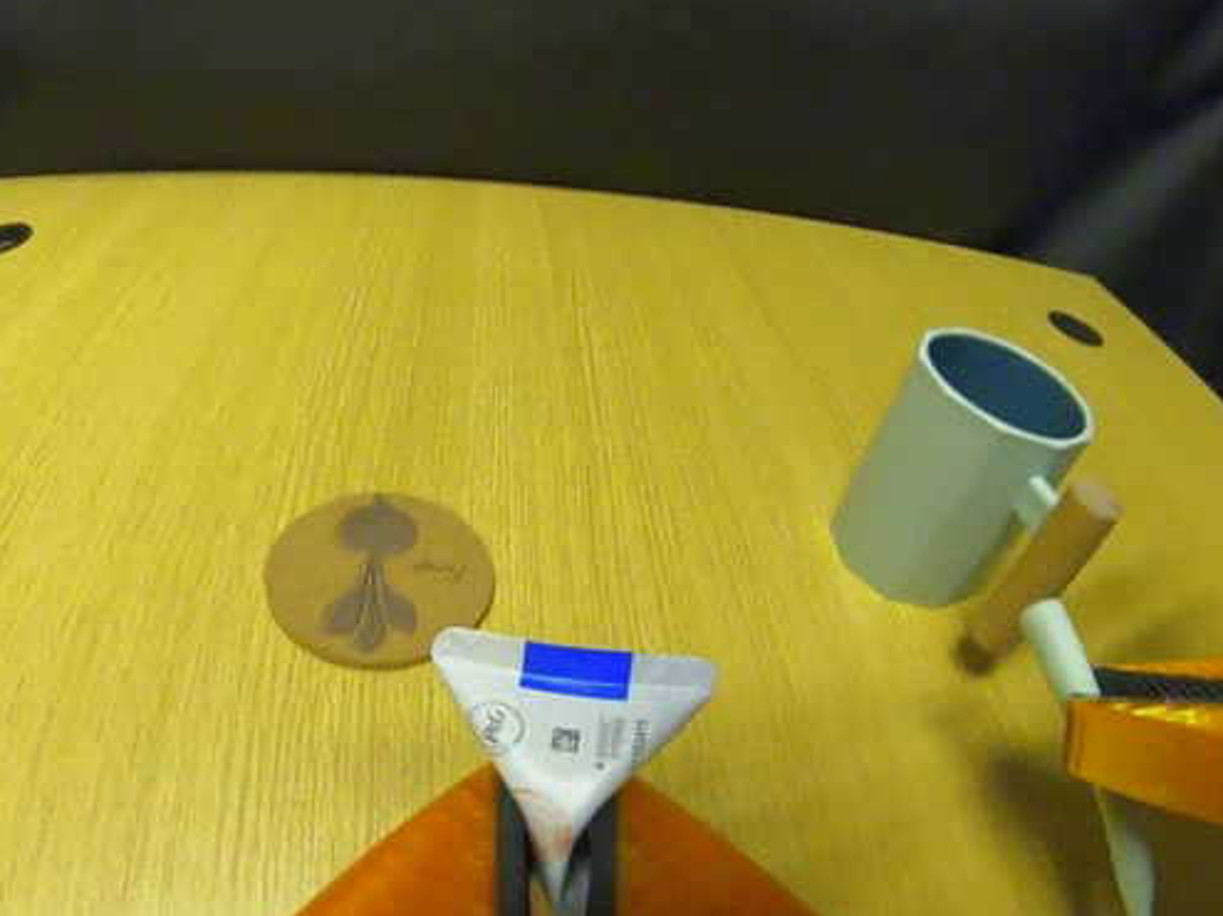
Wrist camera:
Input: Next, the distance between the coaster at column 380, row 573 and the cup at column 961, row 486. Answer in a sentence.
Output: That's roughly 21.1 cm.
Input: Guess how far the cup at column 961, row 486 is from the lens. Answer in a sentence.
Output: The depth is 25.3 cm.
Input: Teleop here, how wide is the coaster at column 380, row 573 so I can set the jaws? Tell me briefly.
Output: 8.3 cm
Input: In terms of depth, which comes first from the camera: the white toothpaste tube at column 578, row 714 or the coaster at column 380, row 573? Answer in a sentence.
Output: That's the white toothpaste tube.
